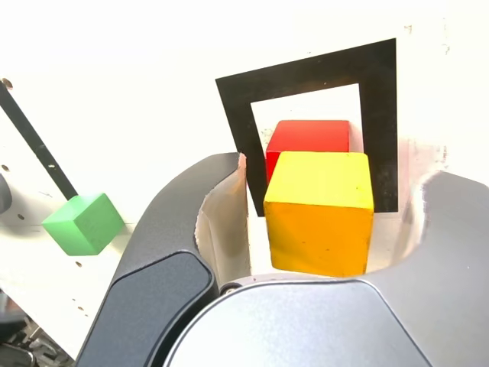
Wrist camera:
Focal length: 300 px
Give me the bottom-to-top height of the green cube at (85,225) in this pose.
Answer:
4.1 centimetres
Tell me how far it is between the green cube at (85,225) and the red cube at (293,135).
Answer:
18.7 centimetres
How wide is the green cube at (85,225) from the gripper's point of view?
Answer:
5.6 centimetres
